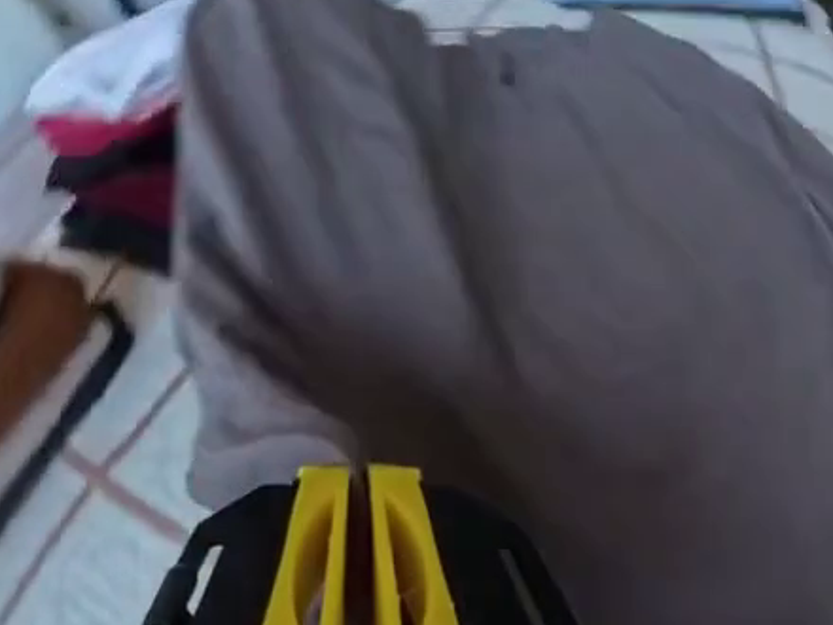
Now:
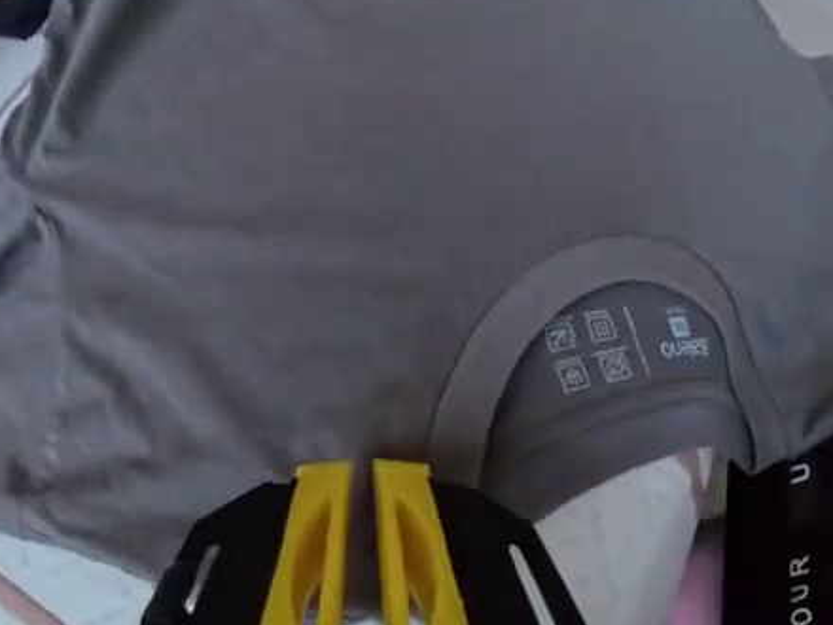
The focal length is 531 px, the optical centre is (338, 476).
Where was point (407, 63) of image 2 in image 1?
[630, 430]
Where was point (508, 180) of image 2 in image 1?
[734, 599]
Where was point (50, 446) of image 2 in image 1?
out of view
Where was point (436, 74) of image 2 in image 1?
[660, 449]
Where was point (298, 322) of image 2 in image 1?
out of view
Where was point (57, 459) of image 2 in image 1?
out of view
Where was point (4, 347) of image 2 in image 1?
out of view
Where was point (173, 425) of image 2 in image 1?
out of view
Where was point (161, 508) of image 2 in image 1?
out of view
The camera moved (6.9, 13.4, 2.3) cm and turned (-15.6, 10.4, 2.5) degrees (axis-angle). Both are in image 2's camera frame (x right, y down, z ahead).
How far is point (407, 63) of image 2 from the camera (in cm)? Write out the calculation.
Same point in image 1: (630, 430)
Lens distortion: too large to triangulate
Depth by eye ≈ 25.5 cm
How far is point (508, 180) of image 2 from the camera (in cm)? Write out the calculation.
Same point in image 1: (734, 599)
Lens distortion: too large to triangulate
Depth by eye ≈ 23.1 cm
